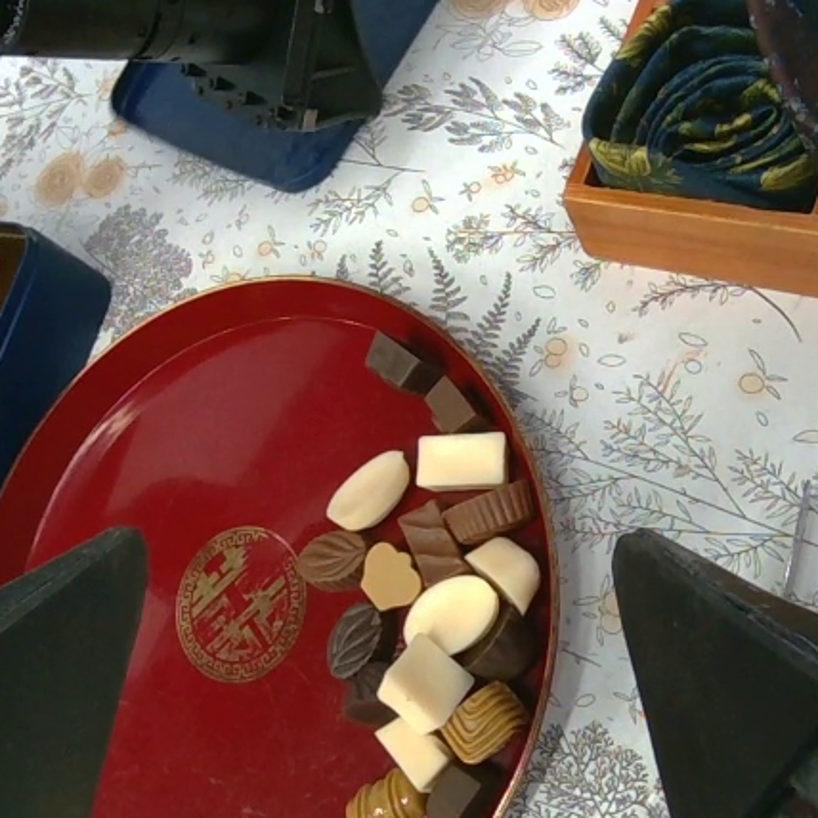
**Question:** How distant is the chocolate at (497, 511) from the gripper fingertips?
A: 17.0 centimetres
B: 8.3 centimetres
**Answer:** A

**Question:** you're the gripper. is the red plate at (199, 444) less than 40 centimetres from your fingertips?
A: No
B: Yes
**Answer:** B

